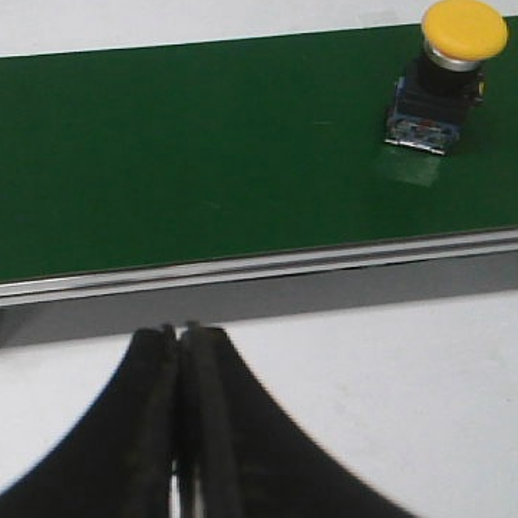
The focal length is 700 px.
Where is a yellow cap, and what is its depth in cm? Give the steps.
Location: (465, 29)
Edges: (422, 29), (507, 29)
Apparent size = 507 - 422 = 85 px
Physical size ≈ 3.7 cm
Depth = focal length · physical size / apparent size = 700 · 3.7 / 85 = 30.5 cm
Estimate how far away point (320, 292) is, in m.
0.405
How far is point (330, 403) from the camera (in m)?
0.368
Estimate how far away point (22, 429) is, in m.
0.356
